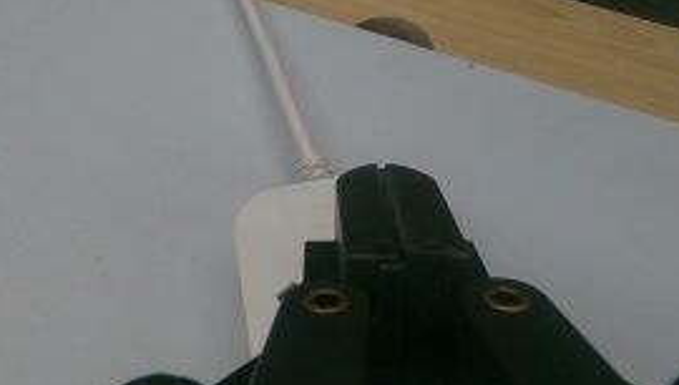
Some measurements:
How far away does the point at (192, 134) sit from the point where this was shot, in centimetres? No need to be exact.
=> 24
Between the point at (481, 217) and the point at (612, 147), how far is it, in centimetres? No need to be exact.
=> 8
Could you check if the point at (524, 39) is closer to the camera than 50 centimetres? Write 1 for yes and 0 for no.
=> 1
